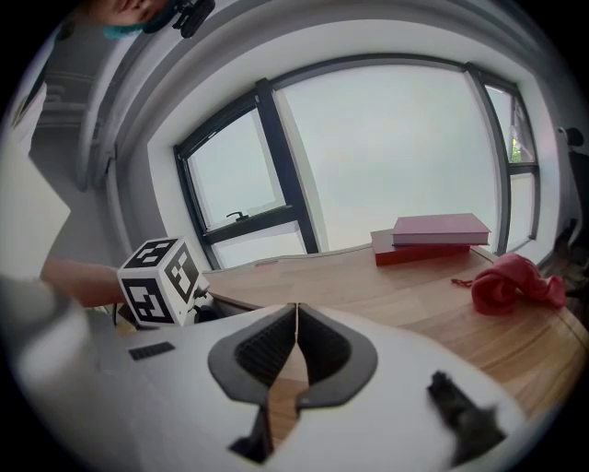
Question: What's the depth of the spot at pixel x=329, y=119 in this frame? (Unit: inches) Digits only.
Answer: 27.4

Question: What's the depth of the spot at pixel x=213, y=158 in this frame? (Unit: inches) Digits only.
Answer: 36.3

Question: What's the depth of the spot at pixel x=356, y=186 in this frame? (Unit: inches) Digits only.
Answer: 30.8

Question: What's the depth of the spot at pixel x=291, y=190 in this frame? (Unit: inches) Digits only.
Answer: 31.2

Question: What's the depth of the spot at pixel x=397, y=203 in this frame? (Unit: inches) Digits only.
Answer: 29.3

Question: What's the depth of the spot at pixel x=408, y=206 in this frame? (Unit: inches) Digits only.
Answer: 28.7

